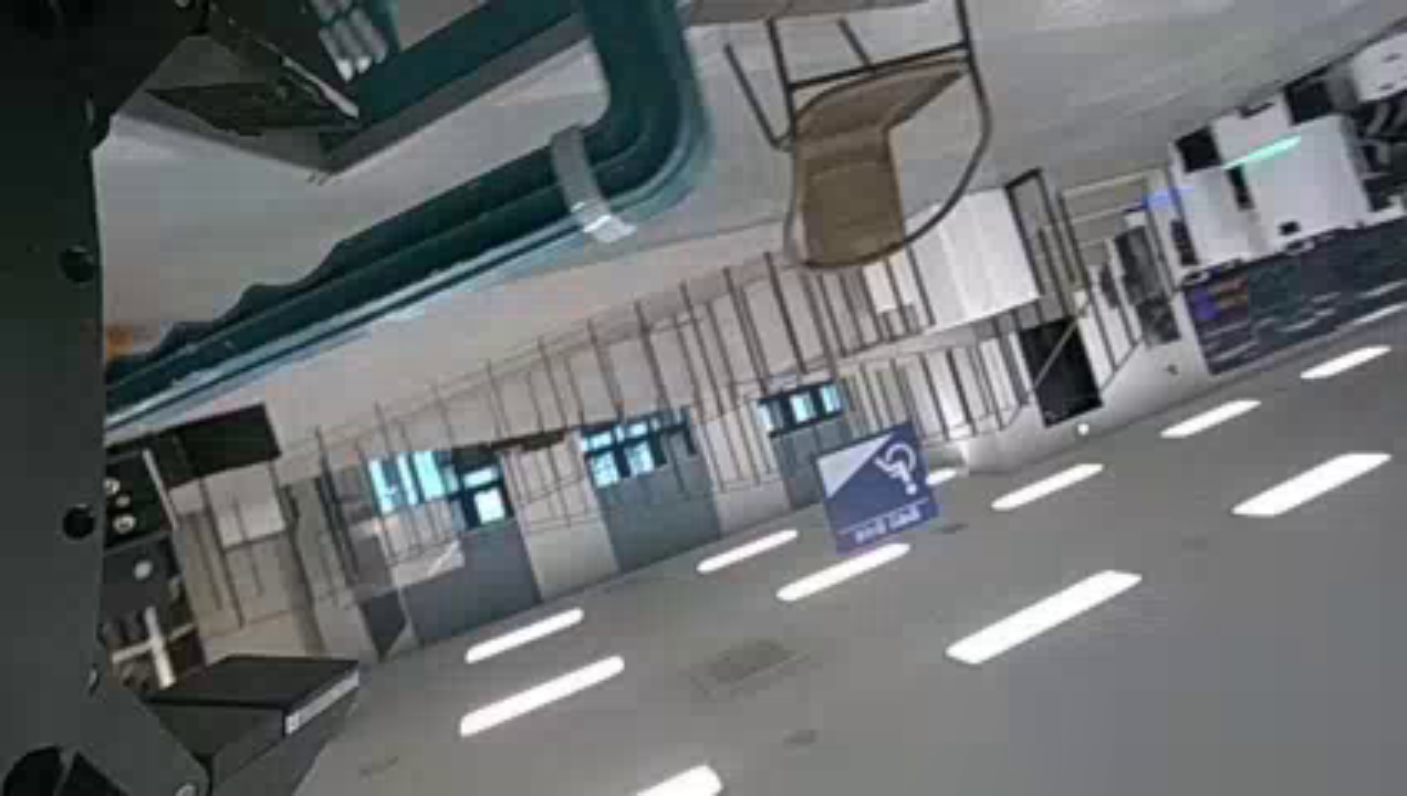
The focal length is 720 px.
How far away does the blue sign sit from the point where this was shot? Give it in m. Digits only.
3.80

How wide does the blue sign measure? Give it in m. Digits only.
0.56

